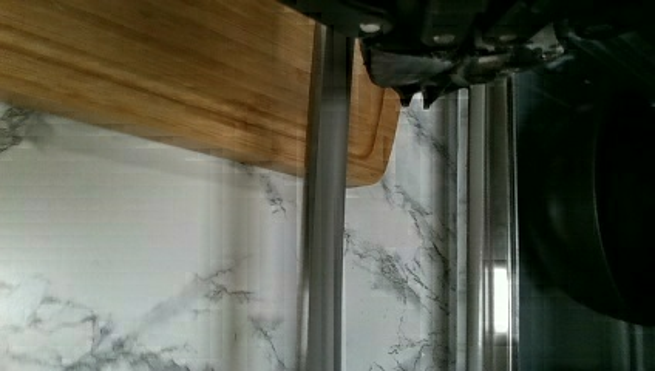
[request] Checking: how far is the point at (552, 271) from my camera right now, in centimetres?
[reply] 32.9
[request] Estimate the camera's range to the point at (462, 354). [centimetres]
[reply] 32.0
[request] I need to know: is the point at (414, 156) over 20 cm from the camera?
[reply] yes
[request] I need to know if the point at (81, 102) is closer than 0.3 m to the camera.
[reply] yes
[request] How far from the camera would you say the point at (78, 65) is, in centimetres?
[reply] 19.0
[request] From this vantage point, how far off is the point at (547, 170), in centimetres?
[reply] 32.1
